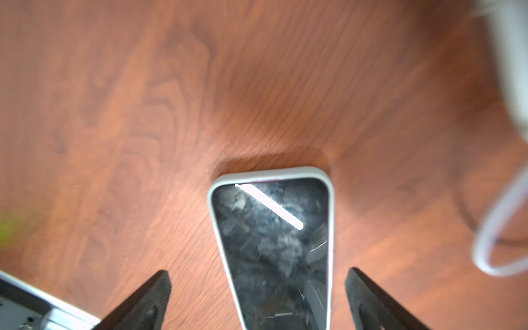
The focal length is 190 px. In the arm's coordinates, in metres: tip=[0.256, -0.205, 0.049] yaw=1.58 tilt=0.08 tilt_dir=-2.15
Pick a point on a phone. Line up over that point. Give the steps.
Phone: pixel (271, 242)
Where the gripper would land: (262, 233)
Gap right in the image ~ 0.006 m
Gap up in the image ~ -0.007 m
Image right, in the arm's axes = (cos(yaw), sin(yaw)) = (cos(1.58), sin(1.58)) = (-0.009, 1.000)
Image up, in the arm's axes = (-sin(yaw), cos(yaw)) = (-1.000, -0.009)
Move = gap right * image right + gap up * image up = 0.006 * (-0.009, 1.000) + (-0.007) * (-1.000, -0.009) = (0.007, 0.006) m
Target = tip + move = (0.256, -0.205) + (0.007, 0.006) = (0.263, -0.199) m
Distance to move = sqrt(0.007**2 + 0.006**2) = 0.009 m
Lined up to begin with (within 0.02 m)? 0.009 < 0.02, so yes
